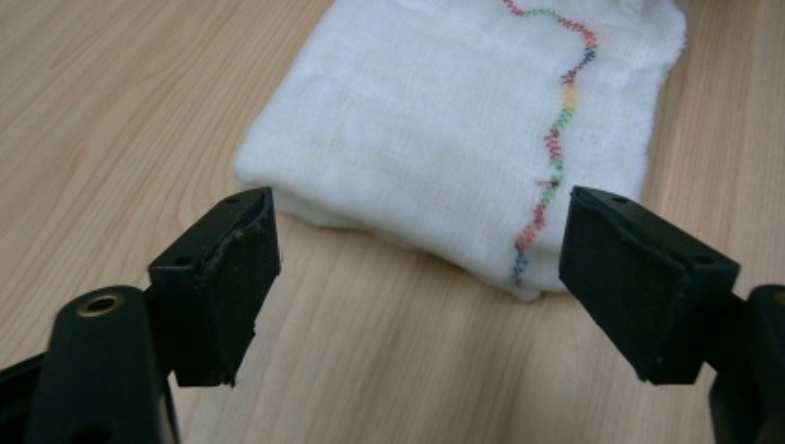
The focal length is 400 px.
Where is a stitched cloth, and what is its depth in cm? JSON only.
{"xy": [456, 106], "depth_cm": 14.8}
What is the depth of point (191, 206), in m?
0.17
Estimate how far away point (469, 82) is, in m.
0.15
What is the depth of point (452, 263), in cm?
14.6
